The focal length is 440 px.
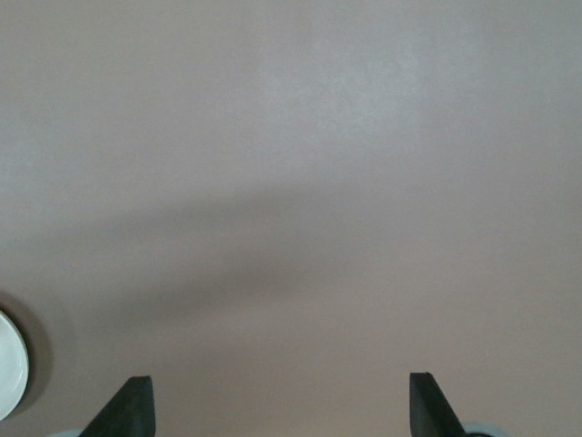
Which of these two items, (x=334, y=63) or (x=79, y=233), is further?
(x=79, y=233)

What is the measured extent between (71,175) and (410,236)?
0.444 metres

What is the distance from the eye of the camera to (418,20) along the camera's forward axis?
1.719 feet

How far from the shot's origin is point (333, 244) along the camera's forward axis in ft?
1.877

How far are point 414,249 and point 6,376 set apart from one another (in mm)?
575

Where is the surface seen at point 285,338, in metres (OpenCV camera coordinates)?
(-0.007, 0.165, 0.595)

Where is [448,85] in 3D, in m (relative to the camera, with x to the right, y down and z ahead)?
(0.198, -0.166, 0.536)

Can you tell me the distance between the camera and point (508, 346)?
1.945 ft

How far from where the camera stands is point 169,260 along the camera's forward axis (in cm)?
57.9

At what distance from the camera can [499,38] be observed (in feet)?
1.724

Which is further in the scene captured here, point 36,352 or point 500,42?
point 36,352

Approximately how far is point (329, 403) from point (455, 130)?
41.1 cm

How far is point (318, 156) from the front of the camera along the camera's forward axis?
554 mm

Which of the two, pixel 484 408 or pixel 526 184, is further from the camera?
pixel 484 408

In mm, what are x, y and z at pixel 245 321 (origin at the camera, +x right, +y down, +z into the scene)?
(-61, 140, 592)

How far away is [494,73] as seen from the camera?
1.747 ft

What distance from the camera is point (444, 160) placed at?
551 millimetres

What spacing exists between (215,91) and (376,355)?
1.349 feet

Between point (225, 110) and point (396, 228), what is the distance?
26.6 cm

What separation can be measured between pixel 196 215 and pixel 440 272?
0.333m

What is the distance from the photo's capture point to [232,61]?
0.536 meters
